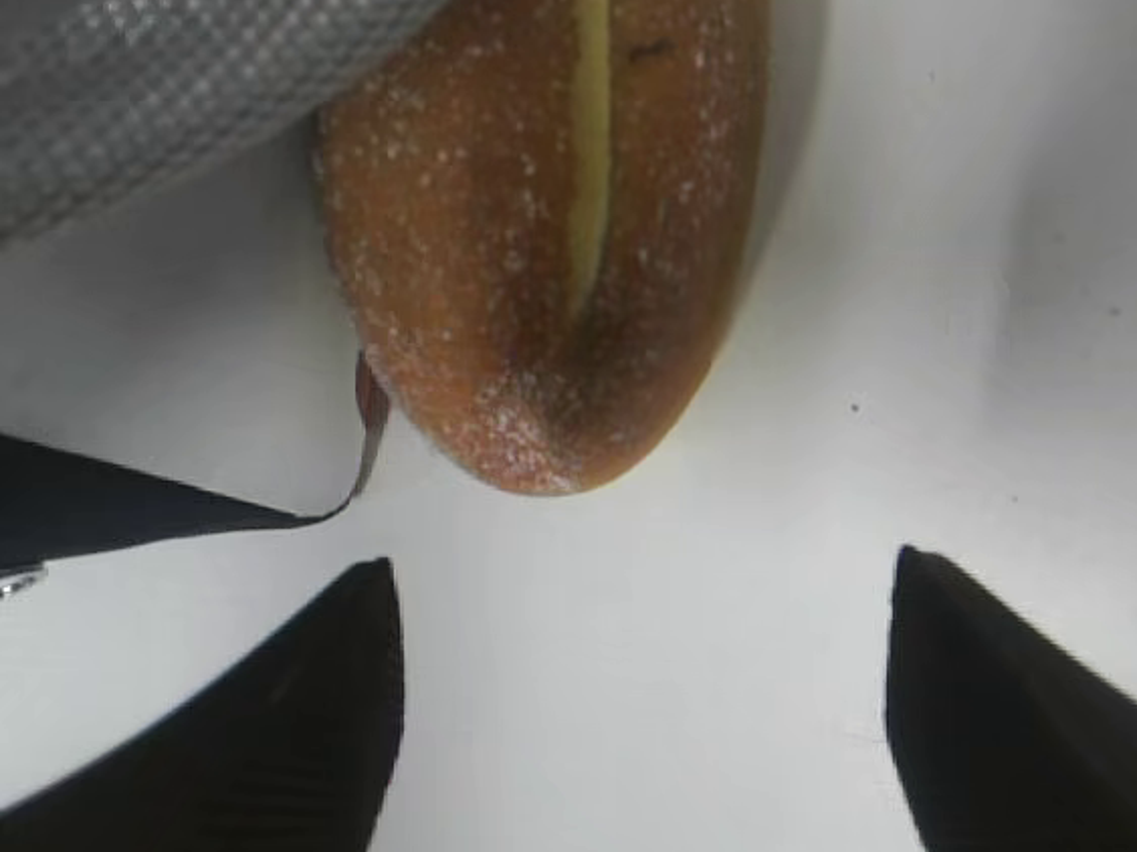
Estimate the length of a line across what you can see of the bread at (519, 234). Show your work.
True size ≈ 6.2 cm
Edges: (328, 234), (748, 234)
Apparent size = 748 − 328 = 420 px
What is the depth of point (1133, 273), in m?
0.155
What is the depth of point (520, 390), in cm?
14.5
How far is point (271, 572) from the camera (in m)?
0.248
